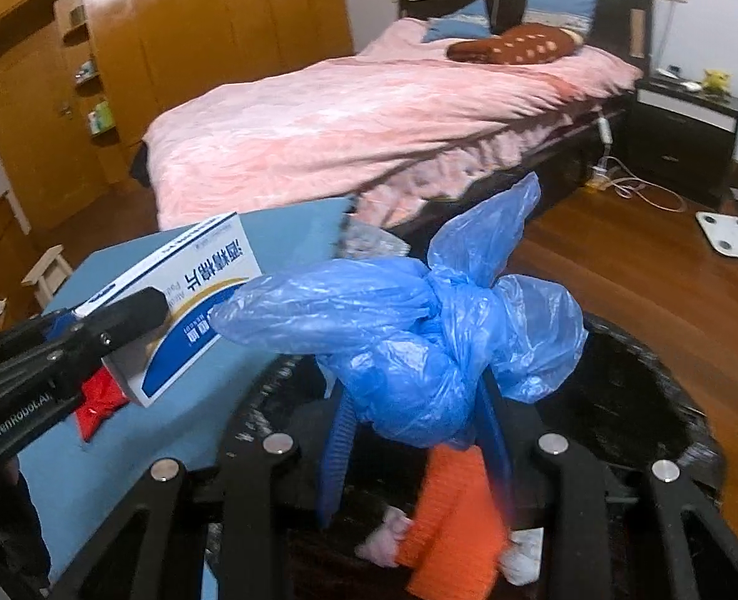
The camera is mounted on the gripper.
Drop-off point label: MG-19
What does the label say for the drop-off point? The drop-off point is labelled MG-19.
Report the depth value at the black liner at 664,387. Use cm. Approximately 21 centimeters
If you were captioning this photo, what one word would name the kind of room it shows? Bedroom
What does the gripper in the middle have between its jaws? It is holding a crumpled, tied blue plastic bag.
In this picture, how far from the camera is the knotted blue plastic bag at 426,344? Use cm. Approximately 11 centimeters
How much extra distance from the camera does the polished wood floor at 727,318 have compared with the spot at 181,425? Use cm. Approximately 43 centimeters
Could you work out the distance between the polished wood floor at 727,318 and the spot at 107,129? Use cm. Approximately 389 centimeters
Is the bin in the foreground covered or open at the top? Open at the top
